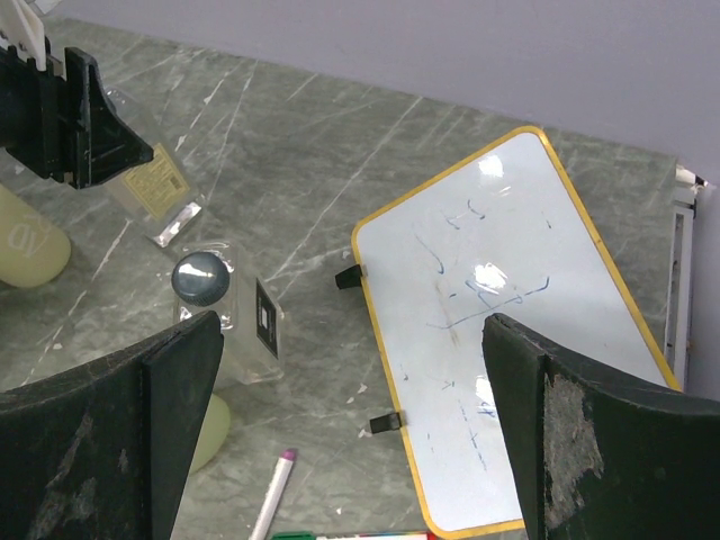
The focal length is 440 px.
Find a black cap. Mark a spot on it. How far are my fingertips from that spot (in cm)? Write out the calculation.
Where the fingertips would meet: pixel (359, 317), depth ~ 14.9 cm
Black cap: pixel (200, 276), depth ~ 28.6 cm
Forward = object depth - fingertip depth = 28.6 - 14.9 = 13.7 cm
Right of the fingertips ~ -10.6 cm
Down from the fingertips ~ -1.1 cm
Straight-line distance = sqrt(forward**2 + right**2 + down**2) = sqrt(13.7**2 + (-10.6)**2 + (-1.1)**2) = 17.4 cm
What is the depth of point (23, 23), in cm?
26.4
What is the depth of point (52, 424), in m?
0.067
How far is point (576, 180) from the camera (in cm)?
52.6
